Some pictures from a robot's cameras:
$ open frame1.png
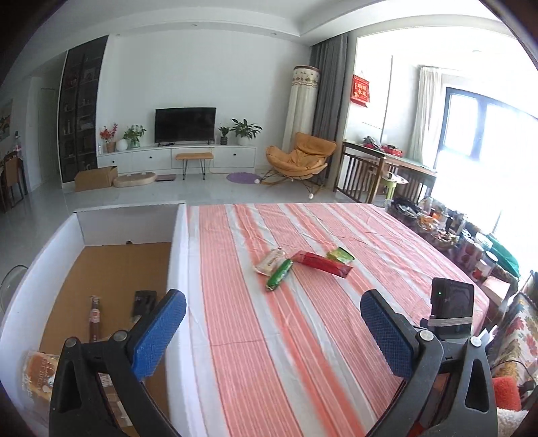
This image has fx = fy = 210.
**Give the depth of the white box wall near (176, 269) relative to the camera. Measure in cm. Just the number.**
25.3

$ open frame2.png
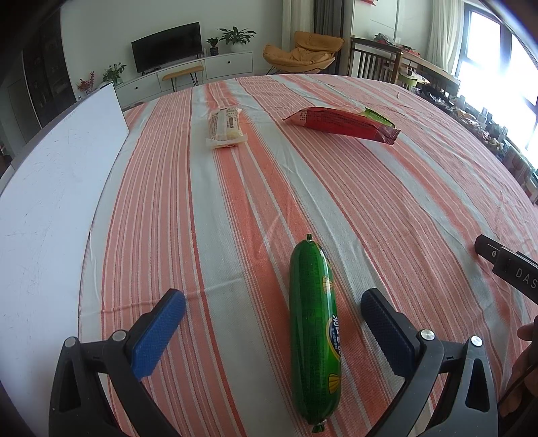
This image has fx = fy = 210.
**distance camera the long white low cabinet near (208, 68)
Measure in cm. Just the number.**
184.0

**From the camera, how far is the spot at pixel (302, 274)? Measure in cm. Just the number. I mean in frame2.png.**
9.8

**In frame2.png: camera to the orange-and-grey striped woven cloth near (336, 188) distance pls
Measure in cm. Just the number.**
16.4

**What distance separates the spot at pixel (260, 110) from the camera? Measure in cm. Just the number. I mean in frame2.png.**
26.2

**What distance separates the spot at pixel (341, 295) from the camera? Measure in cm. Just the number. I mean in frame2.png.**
11.1

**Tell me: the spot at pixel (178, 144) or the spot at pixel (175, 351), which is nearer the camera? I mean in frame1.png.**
spot at pixel (175, 351)

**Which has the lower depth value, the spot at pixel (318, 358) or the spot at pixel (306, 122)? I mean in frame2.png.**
spot at pixel (318, 358)

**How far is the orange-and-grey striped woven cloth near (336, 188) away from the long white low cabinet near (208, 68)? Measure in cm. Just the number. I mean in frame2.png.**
268.7

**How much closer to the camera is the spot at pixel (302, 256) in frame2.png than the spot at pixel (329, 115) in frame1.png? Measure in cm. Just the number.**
230.3

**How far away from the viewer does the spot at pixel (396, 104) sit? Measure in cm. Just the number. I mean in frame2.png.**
33.8

